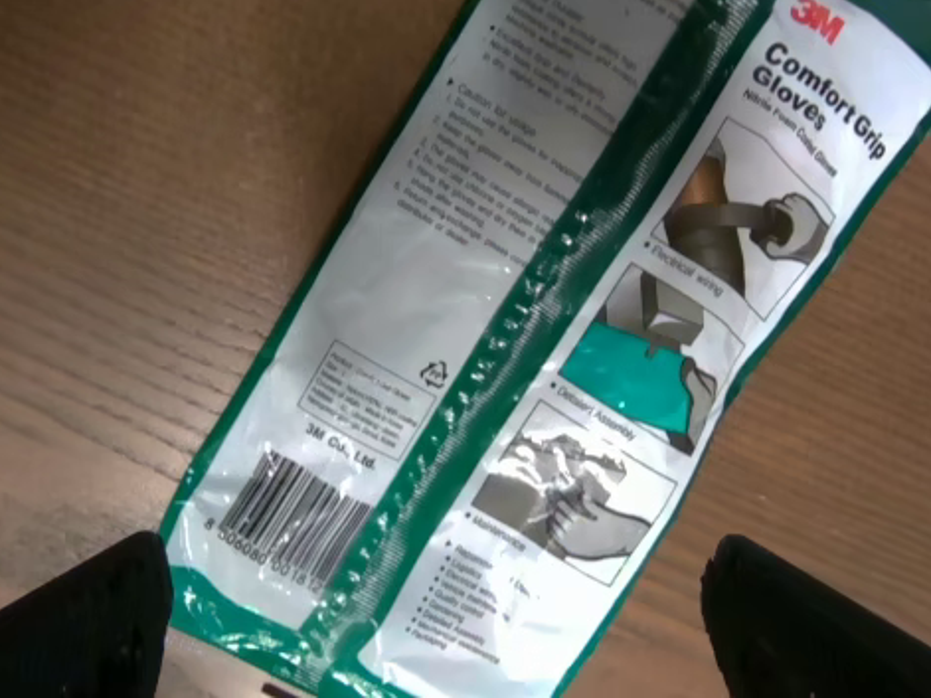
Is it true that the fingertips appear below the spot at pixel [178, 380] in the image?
Yes

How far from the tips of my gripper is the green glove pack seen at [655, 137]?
Approximately 13.8 cm

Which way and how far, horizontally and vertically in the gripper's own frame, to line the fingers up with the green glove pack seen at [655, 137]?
Right 6.2 cm, up 4.5 cm

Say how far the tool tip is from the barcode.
Approximately 10.6 cm

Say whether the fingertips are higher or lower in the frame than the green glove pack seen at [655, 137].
Lower

